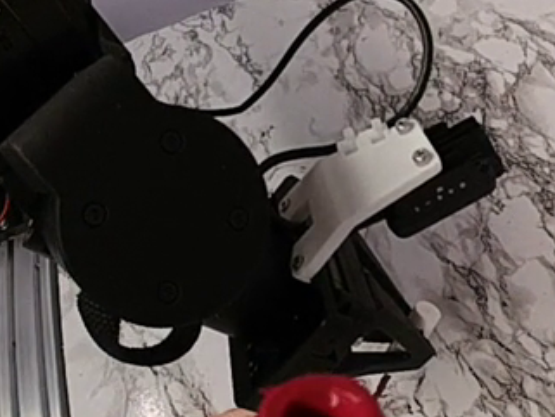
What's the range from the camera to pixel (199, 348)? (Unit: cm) ~42.9 cm
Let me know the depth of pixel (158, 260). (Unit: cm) ~14.9 cm
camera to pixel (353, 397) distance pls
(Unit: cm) ~6.8 cm
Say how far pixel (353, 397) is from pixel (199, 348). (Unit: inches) ~14.8 in
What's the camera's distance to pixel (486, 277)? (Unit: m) ~0.403 m
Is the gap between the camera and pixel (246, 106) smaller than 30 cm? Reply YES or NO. NO
